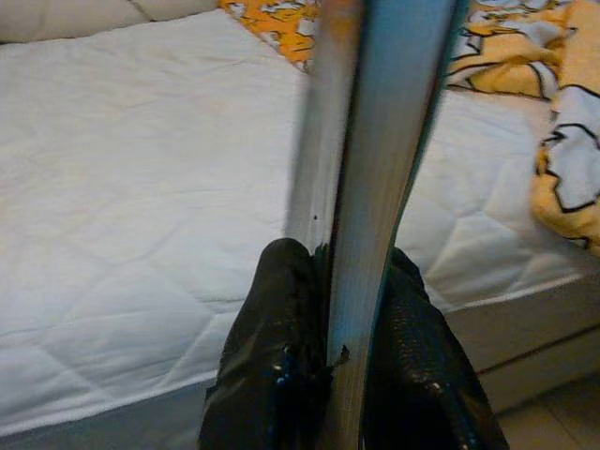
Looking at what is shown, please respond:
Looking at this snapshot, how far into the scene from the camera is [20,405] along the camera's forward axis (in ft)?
1.098

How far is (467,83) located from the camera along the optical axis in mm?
601

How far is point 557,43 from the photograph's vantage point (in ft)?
1.962

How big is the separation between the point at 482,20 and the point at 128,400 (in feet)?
3.148

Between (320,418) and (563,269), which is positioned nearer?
(320,418)

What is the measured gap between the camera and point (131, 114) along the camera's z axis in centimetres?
65.4

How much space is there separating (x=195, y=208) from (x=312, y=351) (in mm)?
401

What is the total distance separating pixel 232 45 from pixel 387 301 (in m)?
0.952

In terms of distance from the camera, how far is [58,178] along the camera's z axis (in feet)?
1.671

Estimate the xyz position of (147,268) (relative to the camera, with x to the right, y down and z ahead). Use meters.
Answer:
(-0.150, 0.045, 0.381)

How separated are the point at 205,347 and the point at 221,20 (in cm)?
101.6

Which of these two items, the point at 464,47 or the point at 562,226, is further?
the point at 464,47

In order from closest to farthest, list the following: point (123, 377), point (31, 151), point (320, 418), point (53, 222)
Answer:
point (320, 418) → point (123, 377) → point (53, 222) → point (31, 151)

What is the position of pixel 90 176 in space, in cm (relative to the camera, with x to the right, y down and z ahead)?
(-27.8, -6.2, 50.9)

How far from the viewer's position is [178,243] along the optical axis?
402 mm

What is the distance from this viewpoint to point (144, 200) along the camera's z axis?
1.508 feet

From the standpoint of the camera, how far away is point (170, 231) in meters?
0.415
